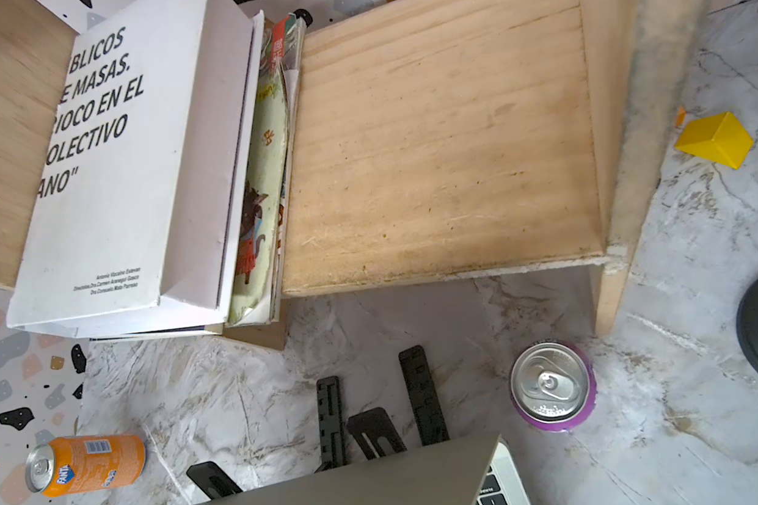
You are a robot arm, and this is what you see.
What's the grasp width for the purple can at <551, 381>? 0.06 m
